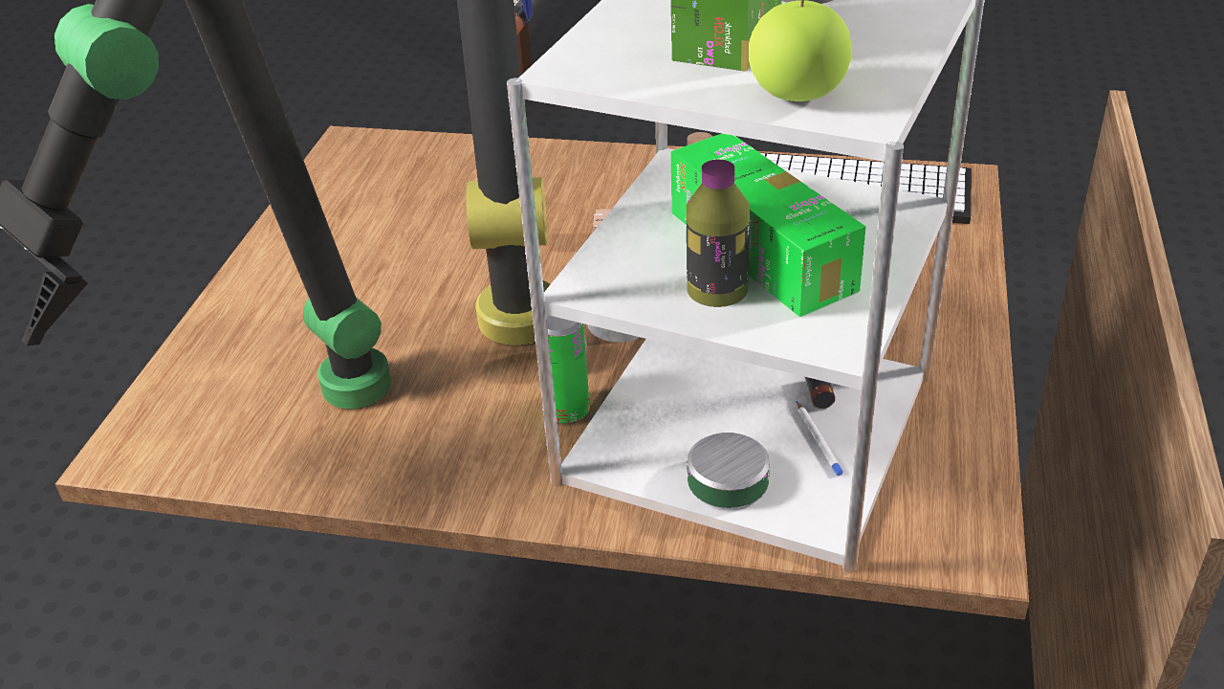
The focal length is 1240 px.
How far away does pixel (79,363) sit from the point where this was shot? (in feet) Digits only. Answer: 8.6
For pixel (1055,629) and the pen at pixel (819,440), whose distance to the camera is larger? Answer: pixel (1055,629)
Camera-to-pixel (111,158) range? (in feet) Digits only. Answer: 10.9
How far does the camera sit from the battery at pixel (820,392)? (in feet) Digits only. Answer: 4.5
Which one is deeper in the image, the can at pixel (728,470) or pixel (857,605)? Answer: pixel (857,605)
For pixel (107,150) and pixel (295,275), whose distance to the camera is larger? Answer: pixel (107,150)
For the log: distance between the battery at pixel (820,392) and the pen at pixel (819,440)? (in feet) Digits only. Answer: 0.2
